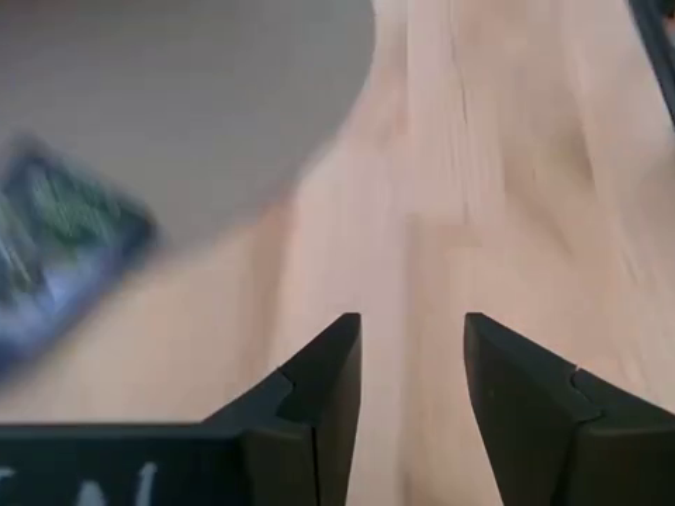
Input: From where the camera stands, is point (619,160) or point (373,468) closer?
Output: Point (373,468), I think.
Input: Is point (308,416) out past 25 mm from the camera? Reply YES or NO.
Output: YES
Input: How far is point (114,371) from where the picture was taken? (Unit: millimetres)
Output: Close to 153 mm.
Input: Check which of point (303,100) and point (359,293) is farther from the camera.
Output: Point (303,100) is deeper.
